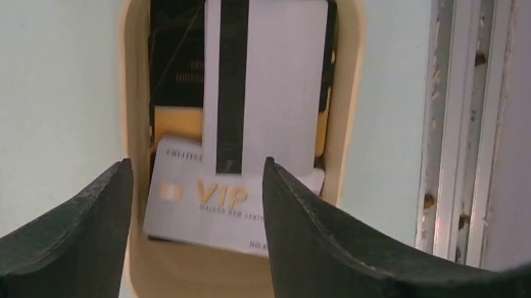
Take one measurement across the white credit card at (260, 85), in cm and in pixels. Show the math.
Real size ≈ 5.4 cm
Endpoints: (204, 85), (319, 87)
Size in pixels = √((319 - 204)² + (87 - 85)²) = 115 px
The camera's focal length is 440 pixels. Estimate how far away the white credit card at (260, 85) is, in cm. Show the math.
Depth = focal length · real size / size in pixels = 440 · 5.4 / 115 = 20.7 cm
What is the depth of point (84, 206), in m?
0.101
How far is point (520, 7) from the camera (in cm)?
22.3
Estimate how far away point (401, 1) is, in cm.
21.9
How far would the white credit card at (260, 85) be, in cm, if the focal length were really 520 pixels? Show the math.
Depth = focal length · real size / size in pixels = 520 · 5.4 / 115 = 24.4 cm
